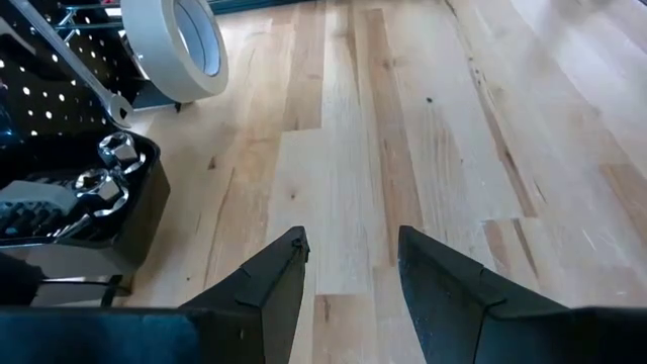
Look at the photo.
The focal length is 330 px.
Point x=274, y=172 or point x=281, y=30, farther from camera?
point x=281, y=30
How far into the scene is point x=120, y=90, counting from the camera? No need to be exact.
401mm
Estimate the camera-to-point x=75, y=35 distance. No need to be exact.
328mm
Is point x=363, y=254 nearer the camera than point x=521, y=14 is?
yes
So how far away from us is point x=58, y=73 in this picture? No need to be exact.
251mm
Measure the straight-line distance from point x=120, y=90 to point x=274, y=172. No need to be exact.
242mm
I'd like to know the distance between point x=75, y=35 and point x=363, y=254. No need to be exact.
357mm
